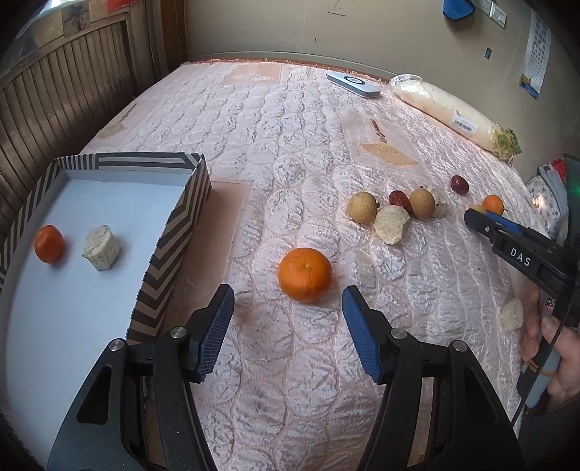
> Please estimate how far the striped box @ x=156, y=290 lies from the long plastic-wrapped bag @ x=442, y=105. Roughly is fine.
49 cm
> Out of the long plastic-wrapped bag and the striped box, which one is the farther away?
The long plastic-wrapped bag
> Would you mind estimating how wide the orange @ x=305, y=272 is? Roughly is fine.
3 cm
